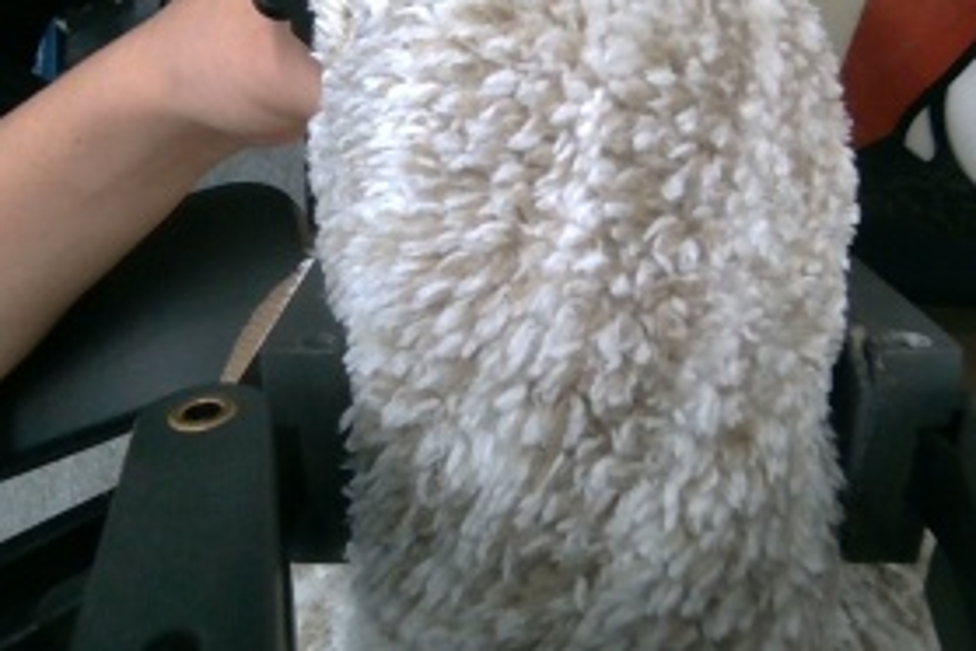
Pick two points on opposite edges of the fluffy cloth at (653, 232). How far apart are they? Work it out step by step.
Actual span ≈ 5.1 cm
Edge pixels: (323, 256), (854, 219)
Span in pixels = √((854 − 323)² + (256 − 219)²) = 532 px
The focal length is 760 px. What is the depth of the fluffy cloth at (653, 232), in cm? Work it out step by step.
Distance = focal length × actual span / span in pixels = 760 × 5.1 / 532 = 7.3 cm
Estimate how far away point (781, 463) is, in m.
0.07
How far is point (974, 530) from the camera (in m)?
0.07
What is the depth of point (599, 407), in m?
0.07
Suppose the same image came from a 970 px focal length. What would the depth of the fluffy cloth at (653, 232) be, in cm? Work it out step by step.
Distance = focal length × actual span / span in pixels = 970 × 5.1 / 532 = 9.3 cm
